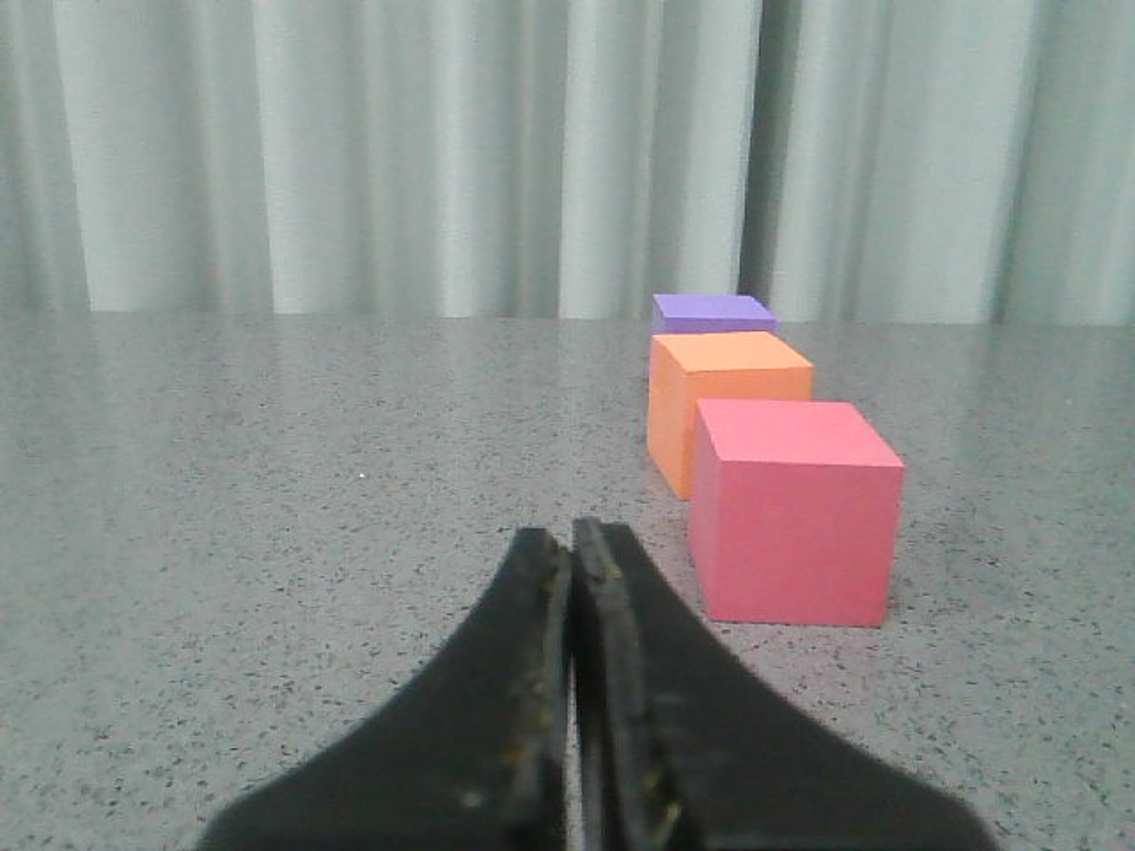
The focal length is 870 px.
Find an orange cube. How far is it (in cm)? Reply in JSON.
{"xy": [738, 364], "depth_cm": 38.1}
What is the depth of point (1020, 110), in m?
0.678
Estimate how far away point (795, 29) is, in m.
0.670
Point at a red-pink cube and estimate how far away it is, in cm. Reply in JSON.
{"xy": [798, 483], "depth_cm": 28.3}
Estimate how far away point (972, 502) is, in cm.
39.5
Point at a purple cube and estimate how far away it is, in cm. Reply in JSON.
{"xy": [680, 314], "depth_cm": 47.6}
